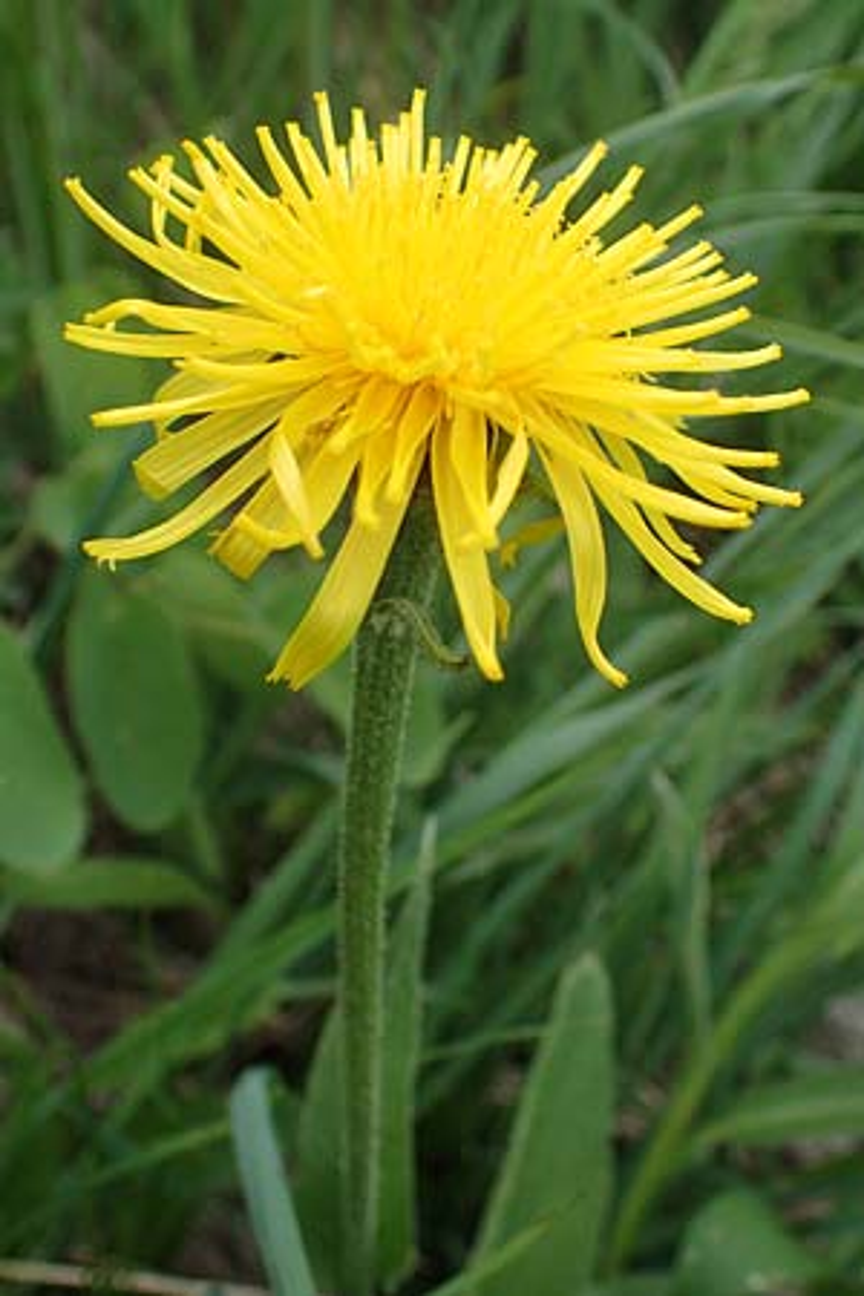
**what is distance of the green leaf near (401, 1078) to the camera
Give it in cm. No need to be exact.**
Its depth is about 26 cm.

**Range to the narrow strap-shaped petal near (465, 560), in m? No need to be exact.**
0.19 m from the camera.

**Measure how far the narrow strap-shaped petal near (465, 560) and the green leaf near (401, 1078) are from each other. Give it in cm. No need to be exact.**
Approximately 8 cm.

